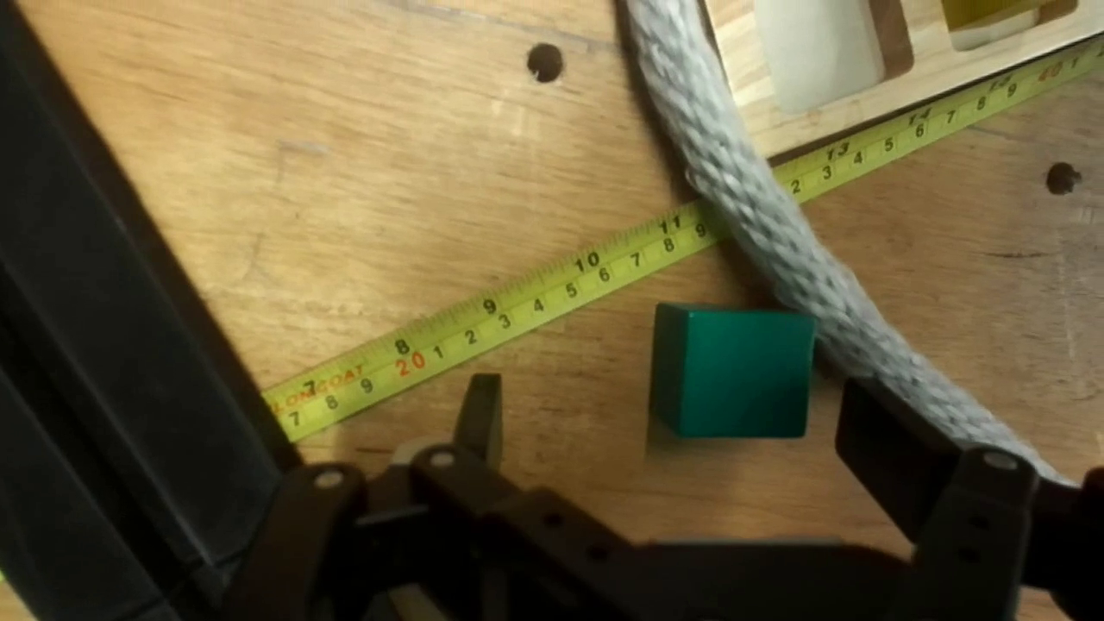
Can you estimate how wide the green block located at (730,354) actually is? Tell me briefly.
roughly 0.040 m
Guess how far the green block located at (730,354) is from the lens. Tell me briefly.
0.154 m.
